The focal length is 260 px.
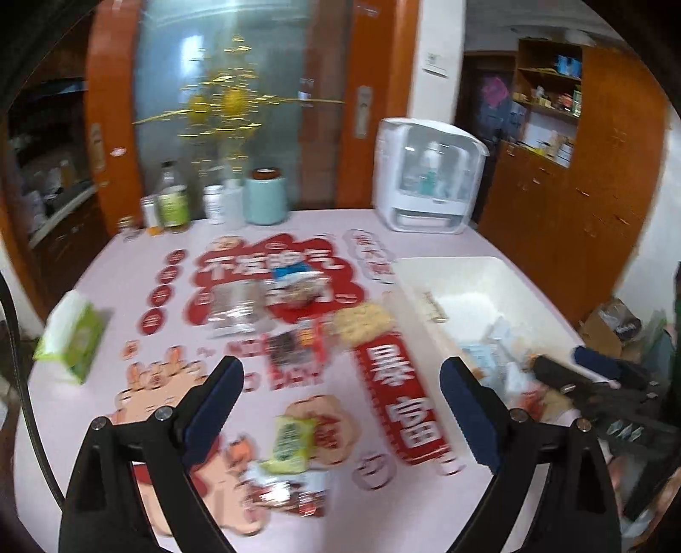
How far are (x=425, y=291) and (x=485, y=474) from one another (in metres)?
0.325

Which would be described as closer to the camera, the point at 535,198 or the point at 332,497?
the point at 332,497

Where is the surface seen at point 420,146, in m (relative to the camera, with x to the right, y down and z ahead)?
(0.205, -0.358, 0.566)

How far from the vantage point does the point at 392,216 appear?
64.9cm

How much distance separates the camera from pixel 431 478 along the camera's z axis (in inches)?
8.93

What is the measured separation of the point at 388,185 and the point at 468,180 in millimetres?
231

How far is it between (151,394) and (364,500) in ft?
0.980

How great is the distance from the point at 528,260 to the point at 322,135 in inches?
73.33

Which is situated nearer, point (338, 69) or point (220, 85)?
point (220, 85)

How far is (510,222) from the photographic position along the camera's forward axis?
180.5 cm

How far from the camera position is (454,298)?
47.6 cm

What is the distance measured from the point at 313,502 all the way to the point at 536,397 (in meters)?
0.278

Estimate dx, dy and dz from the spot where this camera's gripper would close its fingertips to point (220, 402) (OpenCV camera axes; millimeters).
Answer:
(-45, 8, -45)

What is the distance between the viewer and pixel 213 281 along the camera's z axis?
0.465 m

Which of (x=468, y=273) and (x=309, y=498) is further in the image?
(x=468, y=273)

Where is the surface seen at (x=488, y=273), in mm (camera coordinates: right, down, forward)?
(302, -31, 465)

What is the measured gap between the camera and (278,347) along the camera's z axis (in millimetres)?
337

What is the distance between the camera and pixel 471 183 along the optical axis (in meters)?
0.610

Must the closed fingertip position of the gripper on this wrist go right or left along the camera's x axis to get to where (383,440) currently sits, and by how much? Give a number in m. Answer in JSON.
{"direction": "right", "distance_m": 0.052}

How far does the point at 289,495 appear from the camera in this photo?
200 millimetres

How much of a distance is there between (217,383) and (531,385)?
32.3 centimetres

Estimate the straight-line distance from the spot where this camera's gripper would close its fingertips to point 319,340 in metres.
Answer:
0.198

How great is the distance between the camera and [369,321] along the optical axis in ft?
1.256

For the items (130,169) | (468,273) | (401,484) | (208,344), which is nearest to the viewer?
(401,484)

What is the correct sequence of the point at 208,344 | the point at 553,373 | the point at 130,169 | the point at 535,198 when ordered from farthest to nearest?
1. the point at 535,198
2. the point at 130,169
3. the point at 208,344
4. the point at 553,373

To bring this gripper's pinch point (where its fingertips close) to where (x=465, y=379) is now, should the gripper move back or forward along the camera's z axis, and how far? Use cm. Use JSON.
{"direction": "back", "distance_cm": 4.1}

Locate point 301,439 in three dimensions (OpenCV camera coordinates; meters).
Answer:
(-0.041, 0.162, 0.247)
